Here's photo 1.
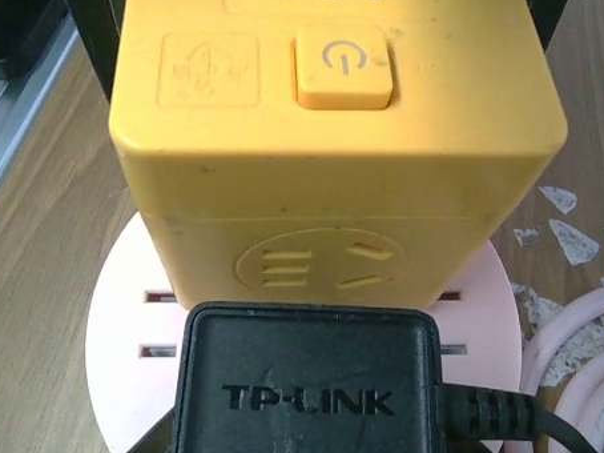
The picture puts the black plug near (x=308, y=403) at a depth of 0.066 meters.
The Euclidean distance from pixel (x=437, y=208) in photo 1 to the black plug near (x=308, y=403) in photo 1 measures 0.033 meters.
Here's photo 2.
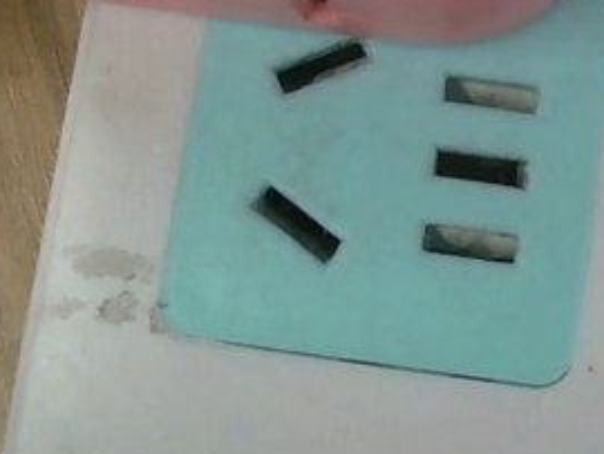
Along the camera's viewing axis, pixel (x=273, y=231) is 0.071 meters out.
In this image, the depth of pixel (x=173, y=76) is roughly 0.074 meters.
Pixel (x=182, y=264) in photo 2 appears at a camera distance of 0.073 meters.
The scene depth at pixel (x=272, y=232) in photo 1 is 0.079 meters.
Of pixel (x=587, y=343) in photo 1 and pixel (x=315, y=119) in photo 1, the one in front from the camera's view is pixel (x=315, y=119) in photo 1.
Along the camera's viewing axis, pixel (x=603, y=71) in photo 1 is 0.203 meters out.
